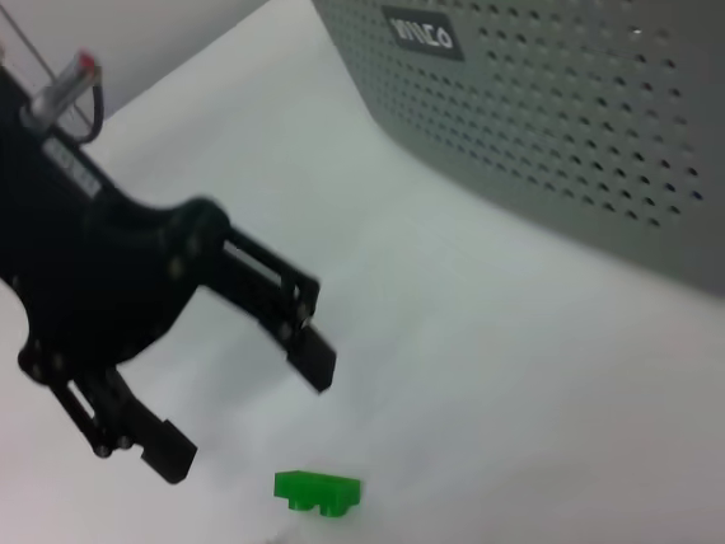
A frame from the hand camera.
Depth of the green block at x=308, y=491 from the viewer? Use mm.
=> 301 millimeters
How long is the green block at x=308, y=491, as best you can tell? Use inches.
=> 1.3 inches
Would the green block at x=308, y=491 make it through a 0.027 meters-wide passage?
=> Yes
